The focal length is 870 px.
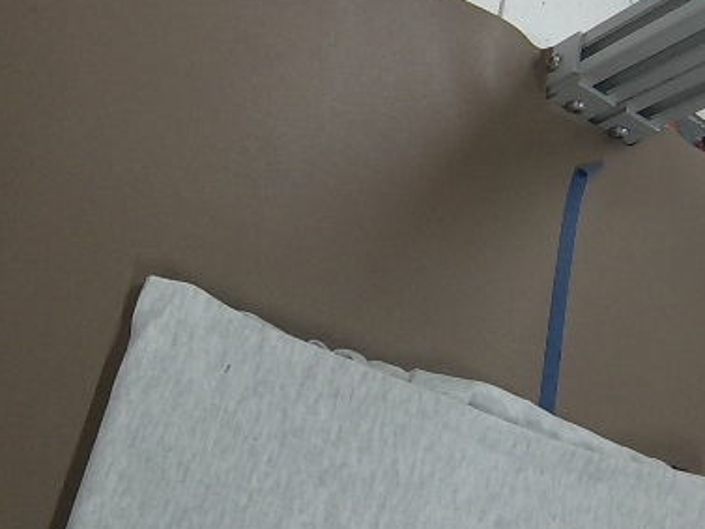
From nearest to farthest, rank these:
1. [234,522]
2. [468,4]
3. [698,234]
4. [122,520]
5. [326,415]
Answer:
[122,520], [234,522], [326,415], [468,4], [698,234]

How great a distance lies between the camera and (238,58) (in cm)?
37.3

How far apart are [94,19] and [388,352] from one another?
7.27 inches

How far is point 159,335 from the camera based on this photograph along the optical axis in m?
0.326

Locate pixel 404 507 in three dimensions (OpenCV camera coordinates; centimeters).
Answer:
(2.1, 10.0, 36.4)

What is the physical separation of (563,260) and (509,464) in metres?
0.111

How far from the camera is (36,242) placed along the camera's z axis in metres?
0.310

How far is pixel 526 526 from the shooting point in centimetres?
39.4

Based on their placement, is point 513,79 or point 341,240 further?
point 513,79

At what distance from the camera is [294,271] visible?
1.194ft

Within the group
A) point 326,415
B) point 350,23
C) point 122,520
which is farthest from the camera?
point 350,23

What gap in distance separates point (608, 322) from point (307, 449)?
188 mm

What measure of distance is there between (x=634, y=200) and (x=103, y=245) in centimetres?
29.9

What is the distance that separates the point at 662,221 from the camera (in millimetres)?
495

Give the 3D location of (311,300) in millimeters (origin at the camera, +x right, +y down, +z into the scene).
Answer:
(-17, 15, 365)

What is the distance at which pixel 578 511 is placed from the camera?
1.353 feet

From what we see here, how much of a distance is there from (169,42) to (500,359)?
20.7 cm

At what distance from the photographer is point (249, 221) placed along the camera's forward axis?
0.359 metres

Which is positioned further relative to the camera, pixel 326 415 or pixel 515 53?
pixel 515 53

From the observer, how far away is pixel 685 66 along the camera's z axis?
0.421 meters

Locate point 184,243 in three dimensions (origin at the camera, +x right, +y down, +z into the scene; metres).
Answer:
(-0.067, -0.008, 0.341)

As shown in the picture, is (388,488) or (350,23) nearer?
(388,488)
